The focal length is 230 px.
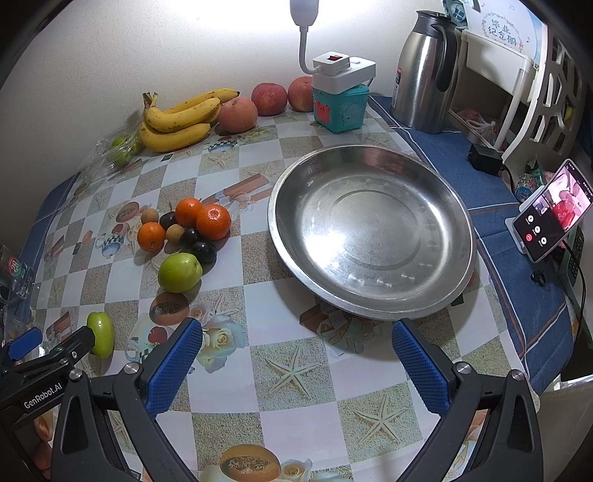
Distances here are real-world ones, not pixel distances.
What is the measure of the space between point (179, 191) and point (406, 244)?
12.48 inches

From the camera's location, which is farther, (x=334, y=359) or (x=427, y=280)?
(x=427, y=280)

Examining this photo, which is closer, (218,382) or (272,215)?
(218,382)

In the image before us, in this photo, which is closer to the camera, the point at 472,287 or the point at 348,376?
the point at 348,376

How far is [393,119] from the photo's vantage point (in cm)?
38.8

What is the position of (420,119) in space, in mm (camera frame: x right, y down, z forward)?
(253, -273, 348)

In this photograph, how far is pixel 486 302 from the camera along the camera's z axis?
190 millimetres

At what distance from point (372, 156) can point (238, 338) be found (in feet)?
0.92

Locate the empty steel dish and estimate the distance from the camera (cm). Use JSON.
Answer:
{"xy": [372, 229], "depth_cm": 24.8}

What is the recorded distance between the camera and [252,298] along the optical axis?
21.6 cm

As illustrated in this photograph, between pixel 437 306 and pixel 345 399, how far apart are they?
0.11 meters

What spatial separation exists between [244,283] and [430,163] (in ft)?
1.12

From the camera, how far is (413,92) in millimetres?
315

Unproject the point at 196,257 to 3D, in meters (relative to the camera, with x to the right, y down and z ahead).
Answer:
(-0.105, 0.002, 0.224)

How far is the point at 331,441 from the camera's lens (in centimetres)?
14.3

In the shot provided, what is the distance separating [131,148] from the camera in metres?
0.35

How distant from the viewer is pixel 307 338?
193 mm

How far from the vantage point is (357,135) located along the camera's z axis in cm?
34.8
